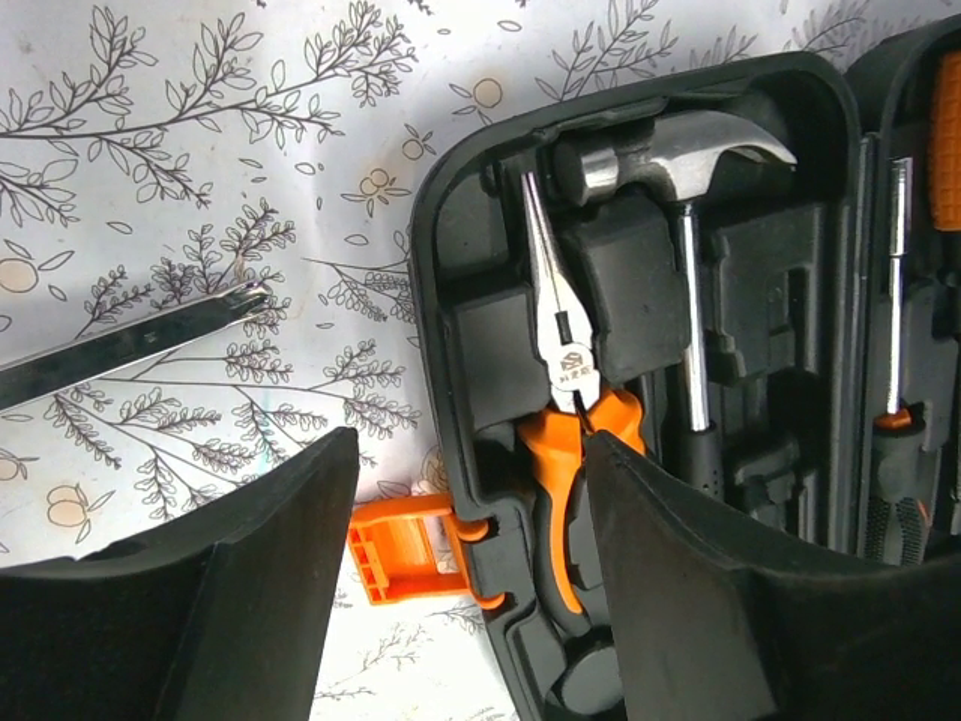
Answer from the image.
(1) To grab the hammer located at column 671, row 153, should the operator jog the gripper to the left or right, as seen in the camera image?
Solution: Right
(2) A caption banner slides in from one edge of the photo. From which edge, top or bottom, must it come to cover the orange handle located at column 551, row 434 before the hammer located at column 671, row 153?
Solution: Bottom
